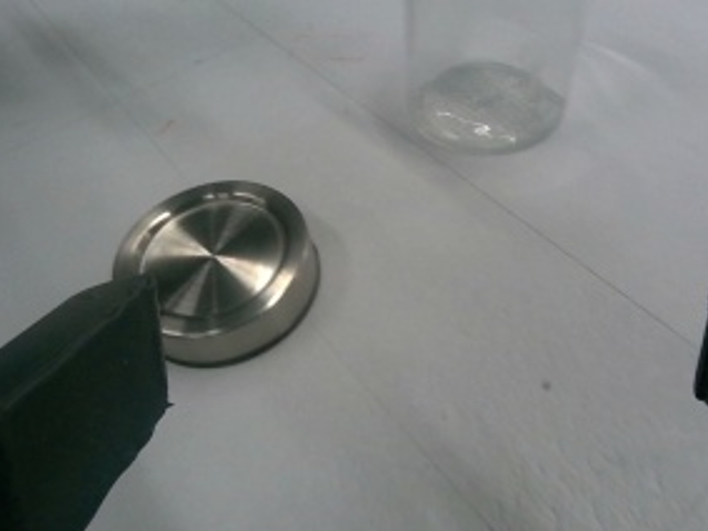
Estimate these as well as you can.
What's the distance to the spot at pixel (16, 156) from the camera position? Approximately 273 millimeters.
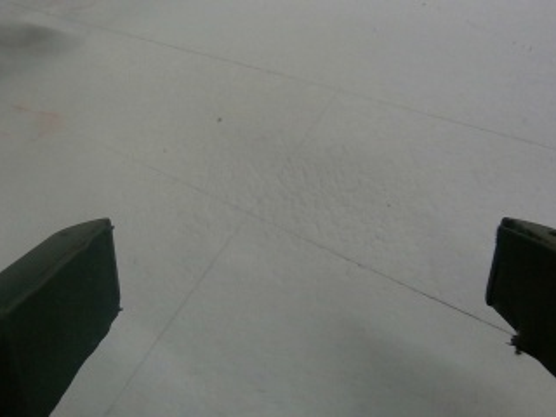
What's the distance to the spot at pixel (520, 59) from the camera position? Approximately 210 millimeters.
